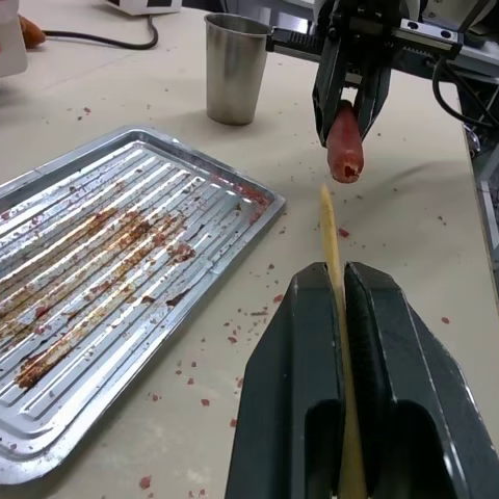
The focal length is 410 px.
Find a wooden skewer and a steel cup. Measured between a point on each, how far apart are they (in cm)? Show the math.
Wooden skewer: at (331, 234), depth ≈ 14.3 cm
Steel cup: at (233, 70), depth ≈ 36.0 cm
Difference across the image ≈ 17.2 cm
Depth difference = 36.0 − 14.3 = 21.7 cm
Total distance = √(difference across the image² + depth difference²) = √(17.2² + 21.7²) = 27.7 cm
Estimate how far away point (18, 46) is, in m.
0.326
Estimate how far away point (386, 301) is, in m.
0.075
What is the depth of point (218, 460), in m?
0.158
